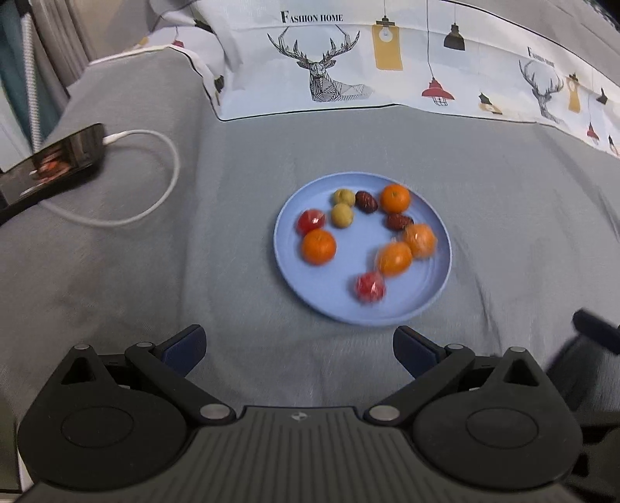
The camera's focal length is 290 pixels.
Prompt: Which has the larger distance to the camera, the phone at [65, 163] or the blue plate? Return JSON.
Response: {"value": "blue plate"}

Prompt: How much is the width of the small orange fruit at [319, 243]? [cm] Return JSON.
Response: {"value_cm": 3.6}

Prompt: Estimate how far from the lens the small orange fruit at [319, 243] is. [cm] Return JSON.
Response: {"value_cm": 29.1}

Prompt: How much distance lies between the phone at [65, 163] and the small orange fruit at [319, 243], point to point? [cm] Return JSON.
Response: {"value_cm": 26.1}

